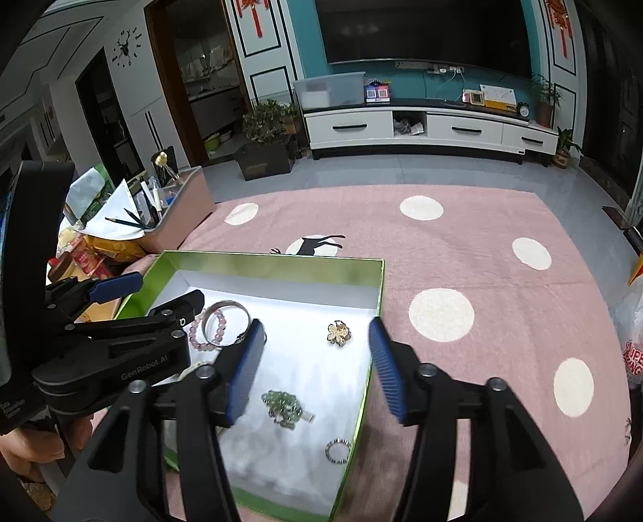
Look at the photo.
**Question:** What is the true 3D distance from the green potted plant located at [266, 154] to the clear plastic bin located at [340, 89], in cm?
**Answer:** Around 69.2 centimeters.

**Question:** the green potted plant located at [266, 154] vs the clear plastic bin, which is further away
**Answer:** The green potted plant.

